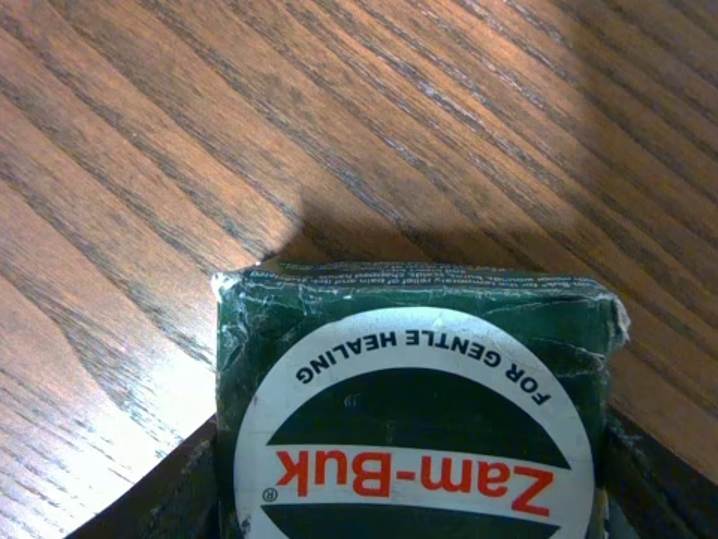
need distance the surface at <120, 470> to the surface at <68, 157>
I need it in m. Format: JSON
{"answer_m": 0.065}
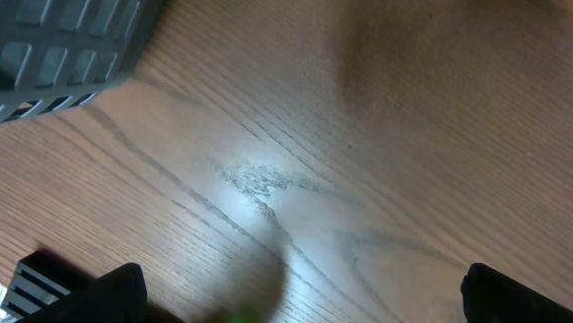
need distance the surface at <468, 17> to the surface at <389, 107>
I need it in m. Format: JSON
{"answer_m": 0.079}
